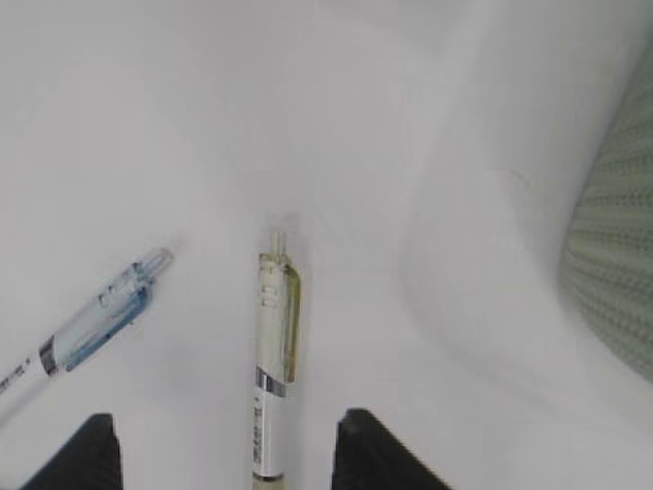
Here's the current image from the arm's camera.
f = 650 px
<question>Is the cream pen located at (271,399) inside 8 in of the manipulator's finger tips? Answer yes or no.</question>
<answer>Yes.</answer>
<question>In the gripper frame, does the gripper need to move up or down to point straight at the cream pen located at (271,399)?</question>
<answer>Down.</answer>
